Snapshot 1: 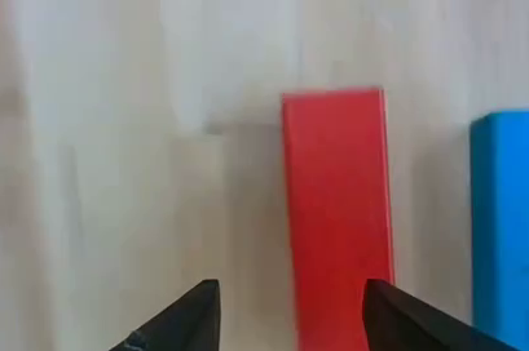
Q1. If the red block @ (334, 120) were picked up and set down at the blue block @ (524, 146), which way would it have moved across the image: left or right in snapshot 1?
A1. right

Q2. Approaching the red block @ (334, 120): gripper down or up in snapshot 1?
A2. up

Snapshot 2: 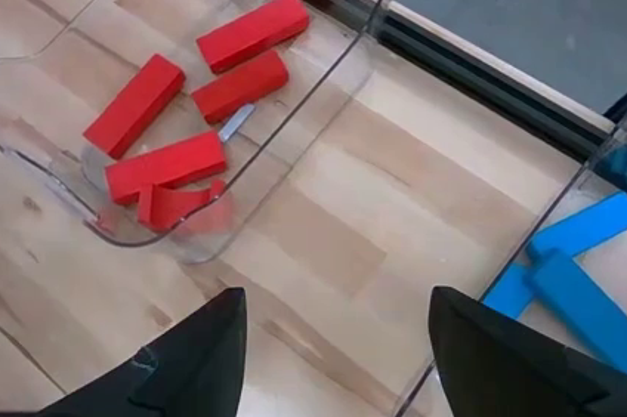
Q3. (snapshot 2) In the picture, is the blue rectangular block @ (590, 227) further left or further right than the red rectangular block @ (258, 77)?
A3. right

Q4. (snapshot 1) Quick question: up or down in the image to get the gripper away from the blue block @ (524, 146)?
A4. down

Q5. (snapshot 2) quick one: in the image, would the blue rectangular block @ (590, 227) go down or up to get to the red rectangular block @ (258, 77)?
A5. up

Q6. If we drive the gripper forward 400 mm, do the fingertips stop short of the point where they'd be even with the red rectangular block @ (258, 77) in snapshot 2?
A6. no

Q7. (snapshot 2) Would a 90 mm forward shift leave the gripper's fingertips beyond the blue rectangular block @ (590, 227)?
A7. no

